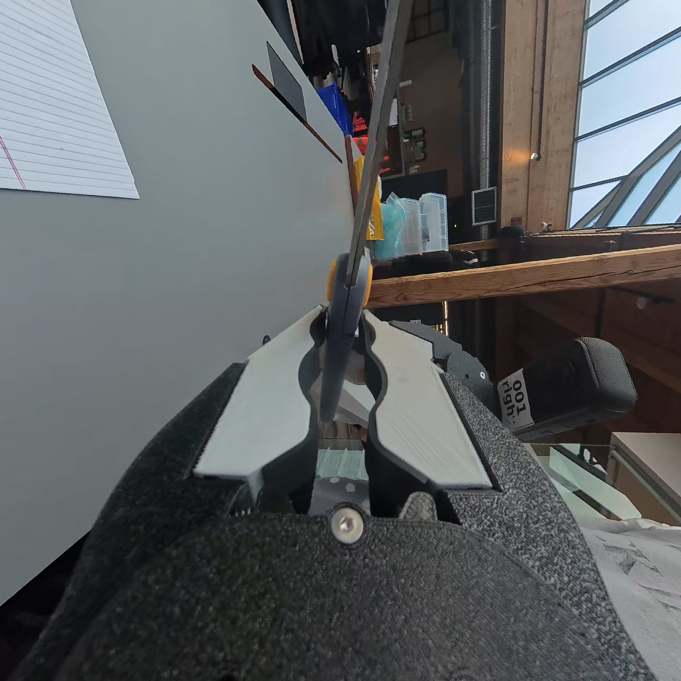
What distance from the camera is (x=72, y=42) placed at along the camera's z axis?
250mm

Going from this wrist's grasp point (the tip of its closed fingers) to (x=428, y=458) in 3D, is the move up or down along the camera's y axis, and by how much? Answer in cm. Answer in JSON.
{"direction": "down", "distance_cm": 4.2}

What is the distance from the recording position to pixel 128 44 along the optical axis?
0.304 meters

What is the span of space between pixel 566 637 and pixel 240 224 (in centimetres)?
54.6

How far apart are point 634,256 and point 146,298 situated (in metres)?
2.357

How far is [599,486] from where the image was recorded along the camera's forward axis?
1946mm

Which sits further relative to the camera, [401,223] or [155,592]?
[401,223]

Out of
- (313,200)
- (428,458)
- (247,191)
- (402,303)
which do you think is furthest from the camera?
(402,303)

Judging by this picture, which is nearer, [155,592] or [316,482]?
[155,592]

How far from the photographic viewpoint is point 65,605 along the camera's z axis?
4.5 cm

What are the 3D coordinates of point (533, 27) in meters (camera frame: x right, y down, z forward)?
(3.273, -5.321, 4.852)

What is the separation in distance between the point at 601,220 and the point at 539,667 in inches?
276.90

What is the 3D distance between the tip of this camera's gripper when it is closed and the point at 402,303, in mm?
1925

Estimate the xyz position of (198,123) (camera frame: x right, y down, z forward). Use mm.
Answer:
(-199, -304, 400)

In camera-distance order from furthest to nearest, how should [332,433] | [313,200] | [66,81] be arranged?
[332,433]
[313,200]
[66,81]

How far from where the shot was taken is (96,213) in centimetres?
26.1

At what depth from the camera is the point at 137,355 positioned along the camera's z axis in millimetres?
289

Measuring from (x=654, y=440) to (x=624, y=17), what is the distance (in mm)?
6368

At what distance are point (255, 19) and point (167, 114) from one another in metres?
0.540

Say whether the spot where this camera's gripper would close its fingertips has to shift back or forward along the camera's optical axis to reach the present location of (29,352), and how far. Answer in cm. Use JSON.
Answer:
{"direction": "forward", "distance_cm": 5.7}

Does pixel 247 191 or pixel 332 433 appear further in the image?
pixel 332 433

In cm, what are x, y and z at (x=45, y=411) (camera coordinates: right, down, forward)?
(-22.3, 5.4, 21.6)

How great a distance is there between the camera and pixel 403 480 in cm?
6.7

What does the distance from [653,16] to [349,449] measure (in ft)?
23.385

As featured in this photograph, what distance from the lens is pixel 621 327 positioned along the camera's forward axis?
3.443 meters

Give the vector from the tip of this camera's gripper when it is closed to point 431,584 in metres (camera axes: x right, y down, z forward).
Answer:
(0.014, 0.052, -0.108)

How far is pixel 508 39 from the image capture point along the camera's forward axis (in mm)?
4955
